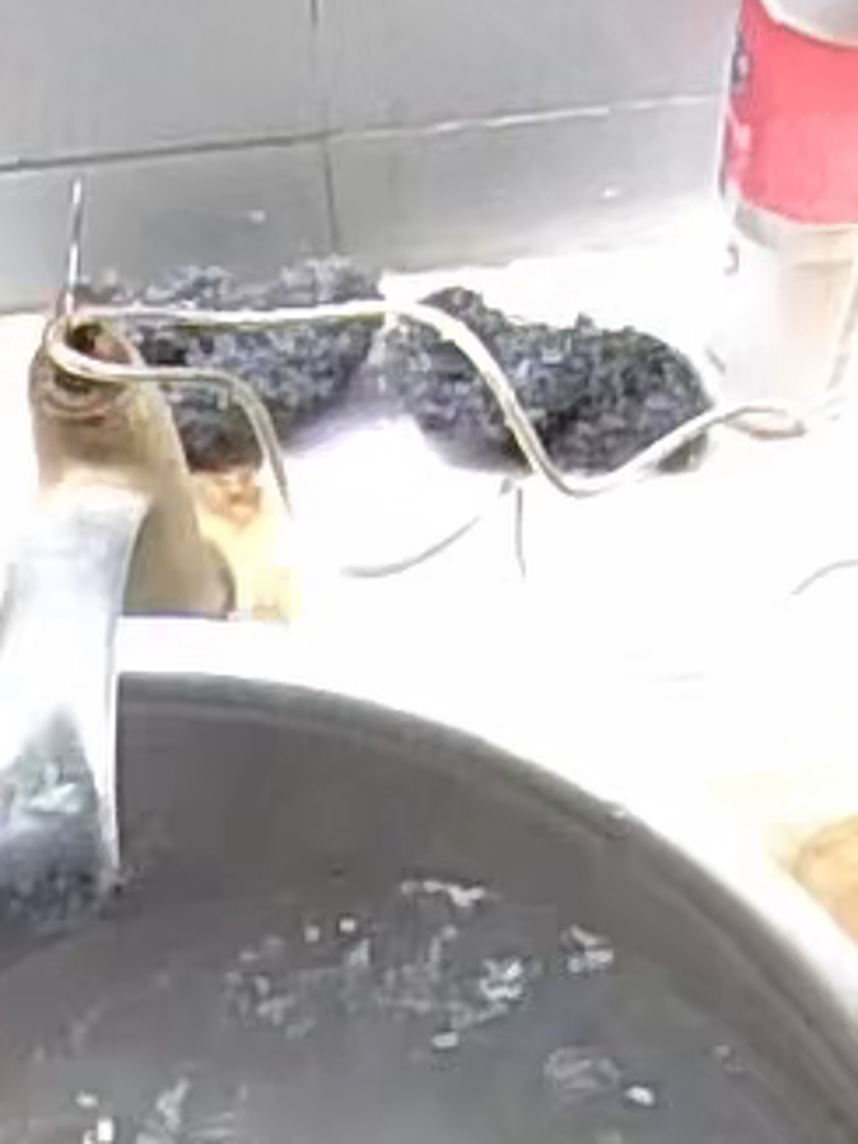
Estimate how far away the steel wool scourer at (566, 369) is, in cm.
53.6
